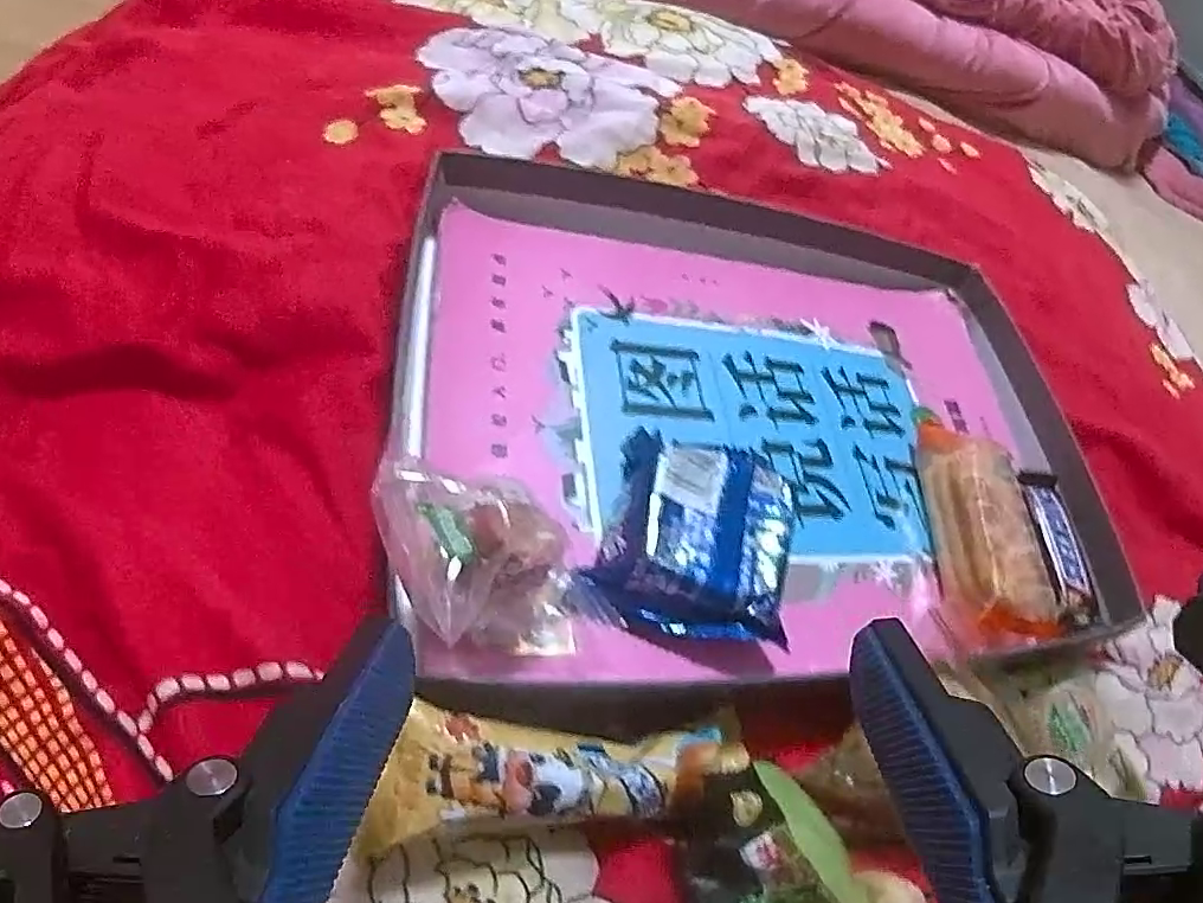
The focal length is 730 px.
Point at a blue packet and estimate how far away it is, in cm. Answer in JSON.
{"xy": [702, 549], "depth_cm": 22.0}
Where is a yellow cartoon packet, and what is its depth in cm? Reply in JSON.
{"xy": [525, 780], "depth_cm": 15.3}
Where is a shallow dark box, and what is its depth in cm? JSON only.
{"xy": [1041, 426], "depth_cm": 33.6}
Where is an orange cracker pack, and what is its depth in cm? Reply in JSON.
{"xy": [992, 537], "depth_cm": 26.5}
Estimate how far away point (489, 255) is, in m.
0.30
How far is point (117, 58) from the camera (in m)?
0.30
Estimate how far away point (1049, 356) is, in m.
0.40
